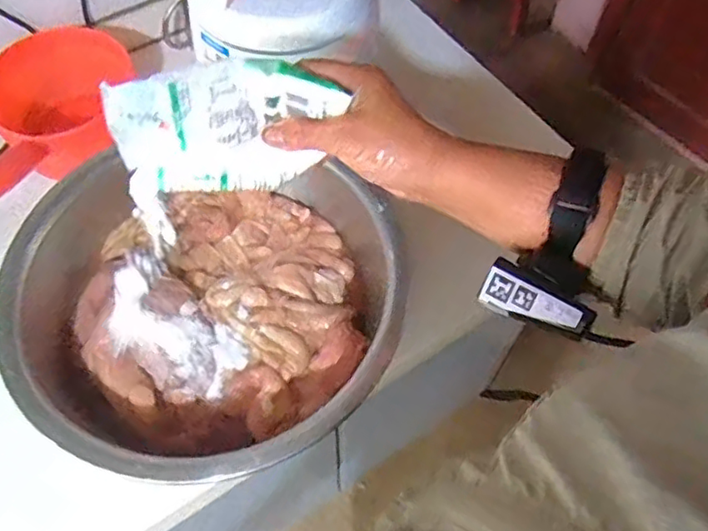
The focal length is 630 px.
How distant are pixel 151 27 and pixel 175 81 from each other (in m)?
0.575

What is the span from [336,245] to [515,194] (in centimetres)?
31.4

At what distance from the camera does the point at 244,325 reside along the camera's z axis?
24.27 inches

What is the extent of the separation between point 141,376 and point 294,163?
0.889 feet

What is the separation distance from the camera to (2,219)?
0.730 metres

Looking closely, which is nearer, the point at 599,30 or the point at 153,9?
the point at 153,9

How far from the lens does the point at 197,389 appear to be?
0.589 m

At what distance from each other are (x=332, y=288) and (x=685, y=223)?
369 millimetres

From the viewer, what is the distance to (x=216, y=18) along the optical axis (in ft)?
2.178

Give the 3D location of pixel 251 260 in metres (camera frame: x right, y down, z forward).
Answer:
(-0.107, -0.006, 0.660)

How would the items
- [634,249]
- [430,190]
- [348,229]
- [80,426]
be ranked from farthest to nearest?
[348,229] > [80,426] > [430,190] > [634,249]

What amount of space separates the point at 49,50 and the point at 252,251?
352 mm

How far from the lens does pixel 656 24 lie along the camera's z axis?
5.804 ft

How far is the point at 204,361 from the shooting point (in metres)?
0.594

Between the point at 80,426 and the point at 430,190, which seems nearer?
the point at 430,190

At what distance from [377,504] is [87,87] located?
3.307ft

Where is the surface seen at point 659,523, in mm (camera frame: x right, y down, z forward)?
(85, 72, 175)

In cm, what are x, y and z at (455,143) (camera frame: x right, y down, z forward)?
(6.6, -8.0, 41.1)

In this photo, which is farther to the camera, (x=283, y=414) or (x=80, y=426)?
(x=283, y=414)

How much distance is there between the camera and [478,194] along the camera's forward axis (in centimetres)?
40.6

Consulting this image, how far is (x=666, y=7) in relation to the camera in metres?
1.695

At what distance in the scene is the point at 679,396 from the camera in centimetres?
21.8

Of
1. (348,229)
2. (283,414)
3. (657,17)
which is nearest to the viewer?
(283,414)
